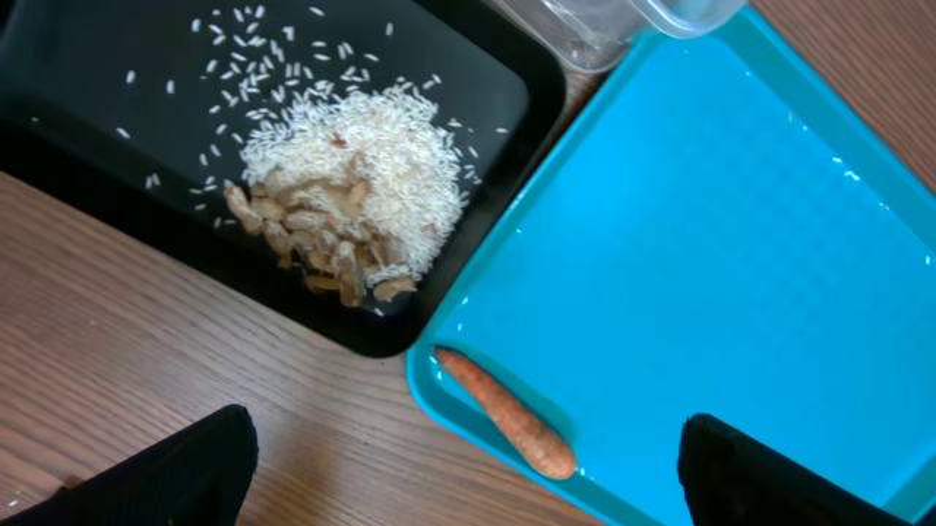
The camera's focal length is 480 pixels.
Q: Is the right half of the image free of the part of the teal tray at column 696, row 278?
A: No
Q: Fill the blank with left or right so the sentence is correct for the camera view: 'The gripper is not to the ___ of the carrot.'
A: Right
